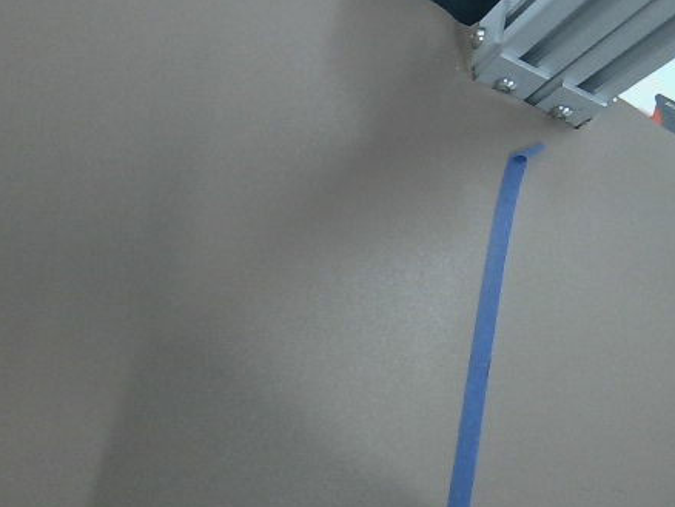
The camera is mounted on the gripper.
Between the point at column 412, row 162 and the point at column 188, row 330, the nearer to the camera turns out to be the point at column 188, row 330.
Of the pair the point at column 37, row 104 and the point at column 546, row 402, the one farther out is the point at column 546, row 402.
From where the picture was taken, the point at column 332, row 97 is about 31.2 centimeters away.
